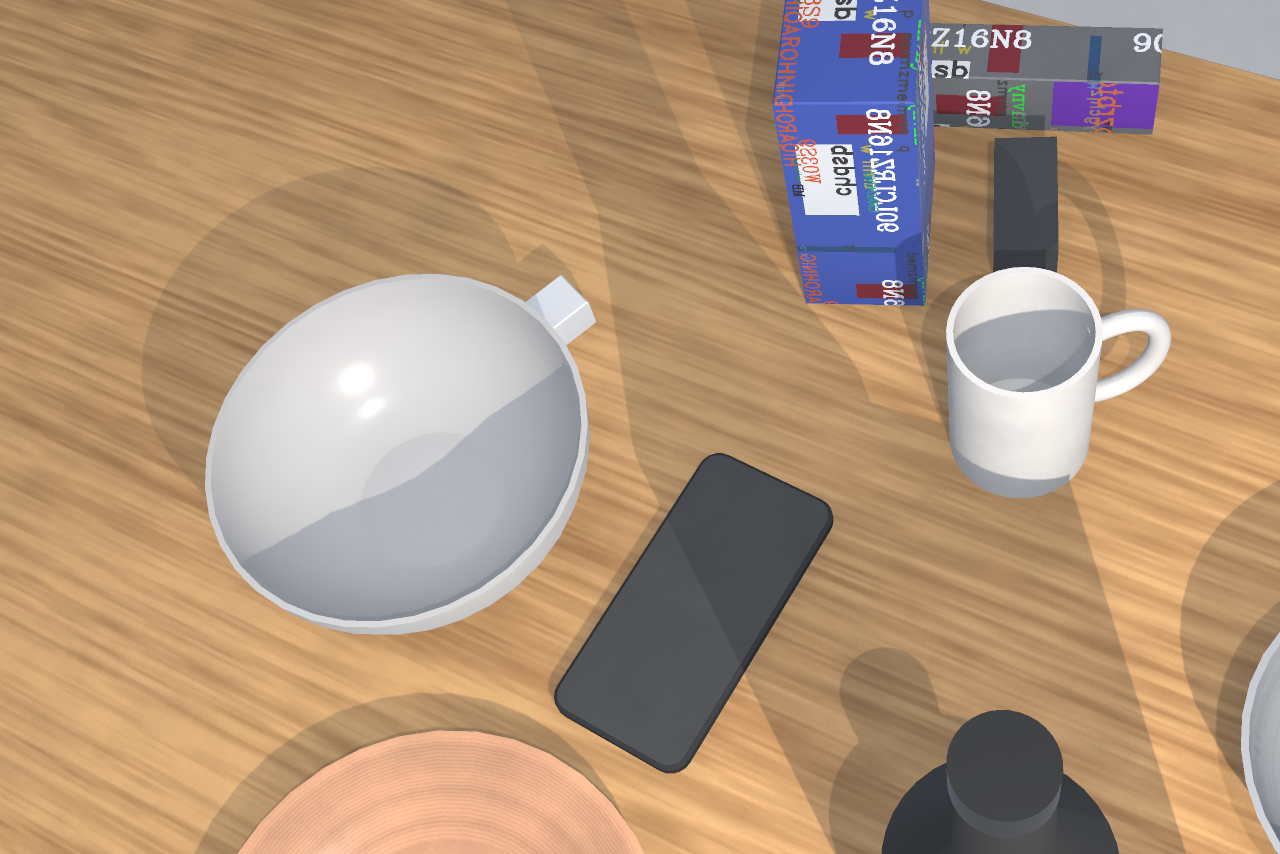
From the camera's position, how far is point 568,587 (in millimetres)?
815

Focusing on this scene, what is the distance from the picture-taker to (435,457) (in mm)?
858

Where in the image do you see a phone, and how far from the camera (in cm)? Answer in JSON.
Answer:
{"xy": [693, 612], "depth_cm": 78.8}

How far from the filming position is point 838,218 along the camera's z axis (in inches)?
31.23

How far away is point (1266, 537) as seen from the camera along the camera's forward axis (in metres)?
0.764

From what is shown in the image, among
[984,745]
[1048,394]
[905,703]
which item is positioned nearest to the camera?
[984,745]

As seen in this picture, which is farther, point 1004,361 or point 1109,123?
point 1109,123

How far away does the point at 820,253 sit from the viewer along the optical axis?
82.2 cm

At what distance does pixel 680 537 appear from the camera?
808 millimetres

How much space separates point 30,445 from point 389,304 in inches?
8.96

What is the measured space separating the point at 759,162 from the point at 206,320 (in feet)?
1.049

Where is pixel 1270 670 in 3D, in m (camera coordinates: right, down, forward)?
(0.260, 0.100, 0.687)

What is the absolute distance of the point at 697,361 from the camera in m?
0.862

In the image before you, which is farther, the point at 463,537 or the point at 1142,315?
the point at 463,537

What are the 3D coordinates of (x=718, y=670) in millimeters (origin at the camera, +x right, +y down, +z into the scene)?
(36, 113, 773)

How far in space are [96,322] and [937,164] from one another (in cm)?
47.7

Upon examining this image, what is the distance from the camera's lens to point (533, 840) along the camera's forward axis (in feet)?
2.464

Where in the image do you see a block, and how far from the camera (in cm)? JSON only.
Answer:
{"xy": [1025, 203], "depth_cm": 83.8}

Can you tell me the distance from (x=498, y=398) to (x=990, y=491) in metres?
0.252
